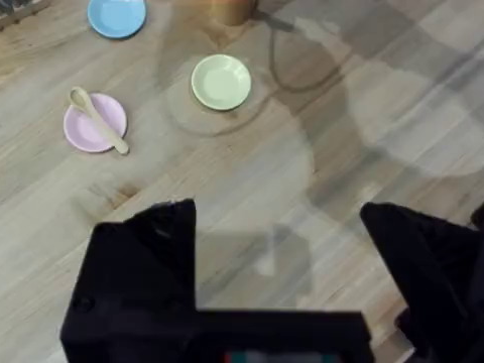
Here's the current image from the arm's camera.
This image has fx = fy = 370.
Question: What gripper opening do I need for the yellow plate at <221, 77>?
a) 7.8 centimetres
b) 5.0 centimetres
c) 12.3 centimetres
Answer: a

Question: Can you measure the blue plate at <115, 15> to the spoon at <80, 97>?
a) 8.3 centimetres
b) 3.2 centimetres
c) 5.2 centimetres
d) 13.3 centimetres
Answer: d

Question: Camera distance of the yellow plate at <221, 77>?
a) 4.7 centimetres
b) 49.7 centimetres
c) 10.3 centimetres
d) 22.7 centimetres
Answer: b

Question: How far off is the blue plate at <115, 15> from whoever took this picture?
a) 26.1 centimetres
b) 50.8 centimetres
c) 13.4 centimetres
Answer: b

